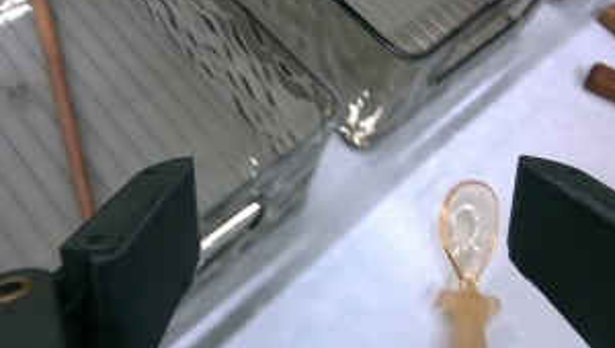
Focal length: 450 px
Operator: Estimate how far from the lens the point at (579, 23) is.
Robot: 11.3 inches
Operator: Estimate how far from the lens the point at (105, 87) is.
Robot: 8.7 inches
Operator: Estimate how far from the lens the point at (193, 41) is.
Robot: 8.3 inches
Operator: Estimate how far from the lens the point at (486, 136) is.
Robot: 9.4 inches
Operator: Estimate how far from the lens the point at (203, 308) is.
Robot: 7.3 inches
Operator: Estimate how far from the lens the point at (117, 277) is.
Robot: 2.6 inches
